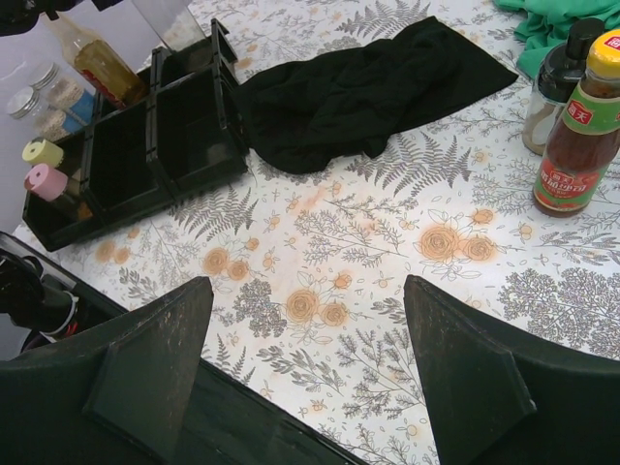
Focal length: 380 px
1. If the camera pans steadily, which direction, right or left, keeps the bottle @ (584, 139) in view the longest?
1: right
2: left
1
2. To keep the yellow cap @ (604, 57) in the shot while discarding one half, right or left, which half goes?
1: left
2: right
1
